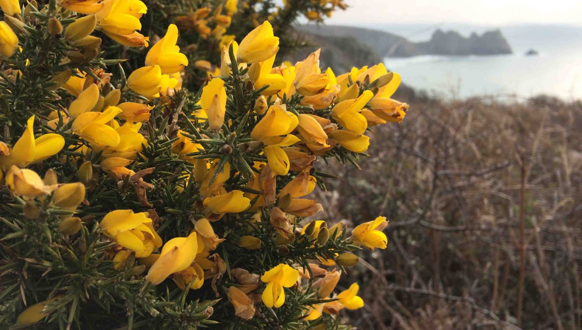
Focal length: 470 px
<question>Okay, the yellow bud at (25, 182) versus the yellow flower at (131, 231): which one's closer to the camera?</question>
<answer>the yellow bud</answer>
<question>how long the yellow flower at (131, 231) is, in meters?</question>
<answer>0.02 m</answer>
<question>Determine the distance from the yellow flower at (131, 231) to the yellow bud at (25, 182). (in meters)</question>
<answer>0.04 m</answer>
